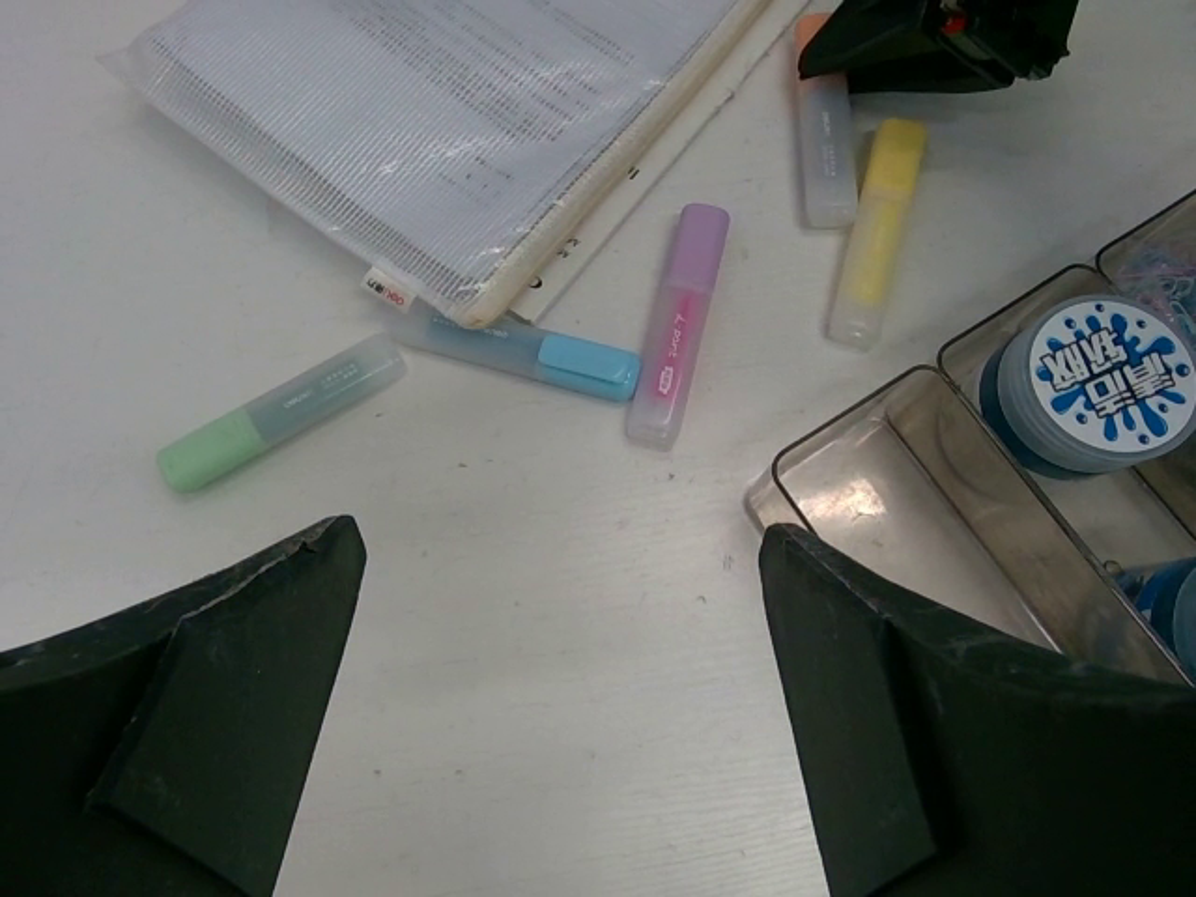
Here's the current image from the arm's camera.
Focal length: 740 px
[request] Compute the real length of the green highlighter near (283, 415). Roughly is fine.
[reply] 12 centimeters
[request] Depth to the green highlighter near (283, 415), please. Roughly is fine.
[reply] 33 centimeters
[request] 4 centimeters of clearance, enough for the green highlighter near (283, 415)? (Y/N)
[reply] Y
